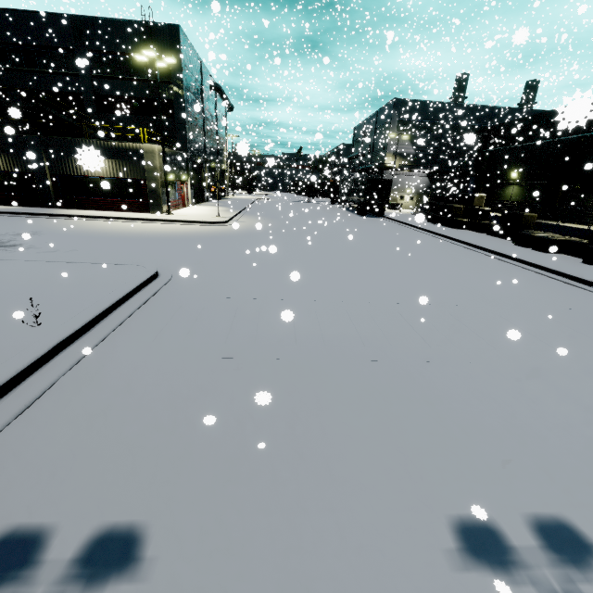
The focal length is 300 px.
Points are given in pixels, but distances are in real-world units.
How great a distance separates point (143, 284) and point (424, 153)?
48941mm

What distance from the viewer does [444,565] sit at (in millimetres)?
2576

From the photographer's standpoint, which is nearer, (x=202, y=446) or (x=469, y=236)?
(x=202, y=446)

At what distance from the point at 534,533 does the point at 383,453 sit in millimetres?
1495

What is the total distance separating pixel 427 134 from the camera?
1743 inches

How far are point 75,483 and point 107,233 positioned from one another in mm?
15700

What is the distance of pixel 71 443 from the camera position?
3.52m

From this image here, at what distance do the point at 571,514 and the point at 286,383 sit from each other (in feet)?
11.6

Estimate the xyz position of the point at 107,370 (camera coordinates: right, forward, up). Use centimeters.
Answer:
(-308, 485, -120)

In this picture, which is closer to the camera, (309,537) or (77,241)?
(309,537)

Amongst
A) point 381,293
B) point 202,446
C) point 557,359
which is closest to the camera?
point 202,446

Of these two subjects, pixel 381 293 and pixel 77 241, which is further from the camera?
pixel 77 241

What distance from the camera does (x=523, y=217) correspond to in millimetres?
18875

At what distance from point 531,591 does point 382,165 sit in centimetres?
4876

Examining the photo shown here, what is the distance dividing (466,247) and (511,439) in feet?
53.3

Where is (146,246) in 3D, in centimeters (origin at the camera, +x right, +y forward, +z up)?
(-675, 1337, 223)

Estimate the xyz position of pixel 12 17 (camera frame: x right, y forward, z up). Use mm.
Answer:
(-23751, 24797, 23363)

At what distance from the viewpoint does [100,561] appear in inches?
97.0

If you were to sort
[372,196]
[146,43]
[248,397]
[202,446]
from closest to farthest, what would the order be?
1. [202,446]
2. [248,397]
3. [146,43]
4. [372,196]

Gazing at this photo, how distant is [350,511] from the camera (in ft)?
9.67

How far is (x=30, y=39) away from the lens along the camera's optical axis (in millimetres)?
25375

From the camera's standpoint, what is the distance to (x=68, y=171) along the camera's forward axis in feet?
72.2

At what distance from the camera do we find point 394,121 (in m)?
43.2
